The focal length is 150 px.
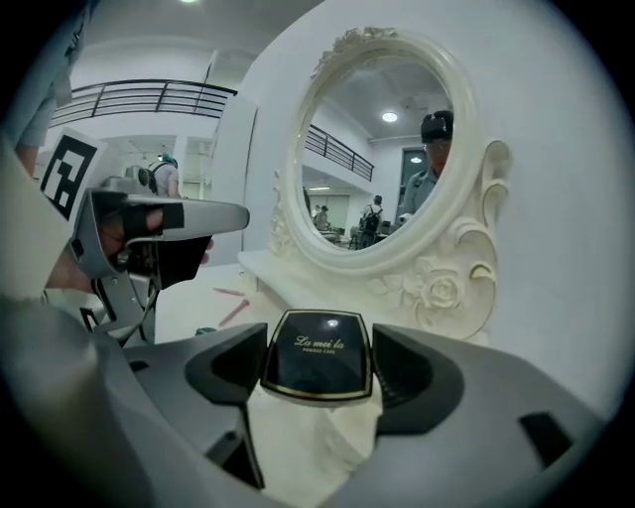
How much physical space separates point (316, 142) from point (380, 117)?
197.5 cm

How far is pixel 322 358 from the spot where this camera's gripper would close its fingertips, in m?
0.031

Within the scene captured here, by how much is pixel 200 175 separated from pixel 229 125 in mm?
3228

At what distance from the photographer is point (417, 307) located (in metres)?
0.207

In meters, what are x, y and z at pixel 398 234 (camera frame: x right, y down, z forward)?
(0.130, -0.023, 0.220)

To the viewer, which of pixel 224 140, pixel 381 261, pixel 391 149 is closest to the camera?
pixel 381 261

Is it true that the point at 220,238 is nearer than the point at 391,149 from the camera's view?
Yes

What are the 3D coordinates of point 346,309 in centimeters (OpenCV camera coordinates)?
(6.1, 12.1, 28.5)

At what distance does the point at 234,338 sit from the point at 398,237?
0.790 feet

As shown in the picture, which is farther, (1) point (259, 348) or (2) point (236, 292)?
(2) point (236, 292)

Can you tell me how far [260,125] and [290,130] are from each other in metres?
0.641

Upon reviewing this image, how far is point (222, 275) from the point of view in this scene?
0.527 metres

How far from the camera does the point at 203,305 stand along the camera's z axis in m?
0.340

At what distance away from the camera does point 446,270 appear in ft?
0.558

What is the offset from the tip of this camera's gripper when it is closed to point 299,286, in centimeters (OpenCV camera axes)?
(-3.6, 3.8, 24.8)

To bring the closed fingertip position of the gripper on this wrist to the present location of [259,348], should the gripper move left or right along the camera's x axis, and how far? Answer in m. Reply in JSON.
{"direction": "left", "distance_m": 0.033}

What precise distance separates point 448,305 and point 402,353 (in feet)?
0.546

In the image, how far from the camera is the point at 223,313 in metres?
0.331

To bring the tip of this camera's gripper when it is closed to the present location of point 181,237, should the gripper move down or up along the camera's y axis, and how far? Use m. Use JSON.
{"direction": "up", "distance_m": 0.062}

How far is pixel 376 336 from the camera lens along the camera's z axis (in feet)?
0.306

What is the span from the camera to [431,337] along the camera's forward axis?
66 mm

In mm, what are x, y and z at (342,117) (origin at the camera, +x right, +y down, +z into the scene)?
(762, -3846, 3487)

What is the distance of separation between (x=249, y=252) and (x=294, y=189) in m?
0.304

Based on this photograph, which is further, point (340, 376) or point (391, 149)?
point (391, 149)

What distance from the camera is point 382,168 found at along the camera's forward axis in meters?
4.319

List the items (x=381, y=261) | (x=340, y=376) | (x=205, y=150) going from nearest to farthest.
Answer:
(x=340, y=376)
(x=381, y=261)
(x=205, y=150)

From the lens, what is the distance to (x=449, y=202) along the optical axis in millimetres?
159
